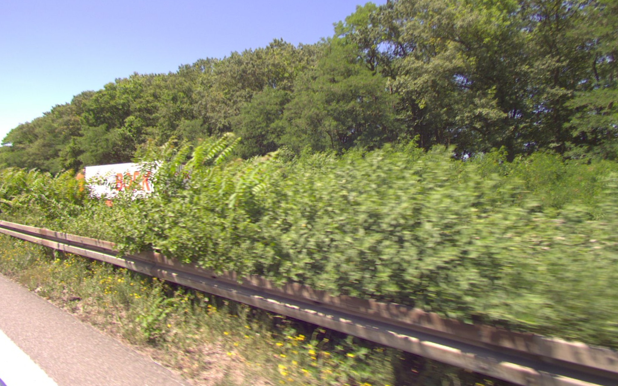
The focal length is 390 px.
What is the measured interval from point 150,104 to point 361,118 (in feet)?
167

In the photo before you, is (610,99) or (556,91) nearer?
(610,99)

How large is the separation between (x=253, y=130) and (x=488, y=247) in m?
46.8

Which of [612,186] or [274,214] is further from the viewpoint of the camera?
[274,214]

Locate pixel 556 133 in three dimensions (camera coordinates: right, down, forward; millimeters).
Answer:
(22726, -5304, 36540)

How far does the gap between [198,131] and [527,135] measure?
3967 centimetres

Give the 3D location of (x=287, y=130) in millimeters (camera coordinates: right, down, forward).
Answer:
(-2670, -7604, 47744)

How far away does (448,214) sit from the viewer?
2.43 metres

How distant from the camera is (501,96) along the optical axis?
36.5m

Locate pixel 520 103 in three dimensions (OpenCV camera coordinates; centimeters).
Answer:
(1902, -784, 3563)

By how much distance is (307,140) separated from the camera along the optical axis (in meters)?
42.9

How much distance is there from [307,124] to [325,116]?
2.08 metres

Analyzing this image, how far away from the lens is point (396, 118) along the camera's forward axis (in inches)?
1695

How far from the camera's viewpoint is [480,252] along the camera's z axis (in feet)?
8.00

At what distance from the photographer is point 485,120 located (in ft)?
118

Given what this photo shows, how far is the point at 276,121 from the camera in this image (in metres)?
44.1

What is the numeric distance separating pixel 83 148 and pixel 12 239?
63.8m

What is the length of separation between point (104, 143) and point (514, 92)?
202ft

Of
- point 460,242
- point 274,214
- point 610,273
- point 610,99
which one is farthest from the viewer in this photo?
point 610,99

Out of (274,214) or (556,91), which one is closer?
(274,214)

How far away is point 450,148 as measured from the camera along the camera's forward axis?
286 cm

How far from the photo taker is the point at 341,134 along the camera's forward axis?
148 ft

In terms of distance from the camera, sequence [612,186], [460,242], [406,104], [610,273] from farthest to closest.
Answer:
[406,104], [612,186], [460,242], [610,273]
